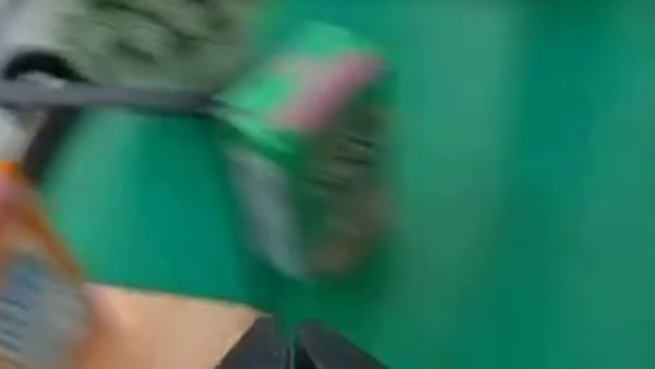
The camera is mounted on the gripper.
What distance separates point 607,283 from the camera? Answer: Around 371 mm.
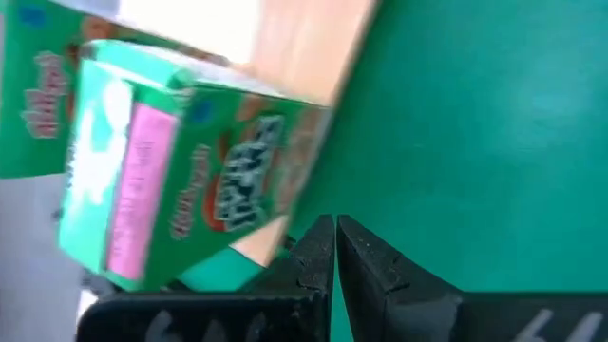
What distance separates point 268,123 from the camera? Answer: Around 127 mm.
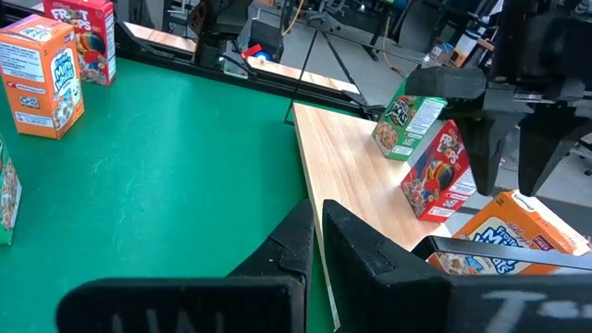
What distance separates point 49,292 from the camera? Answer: Around 245 mm.
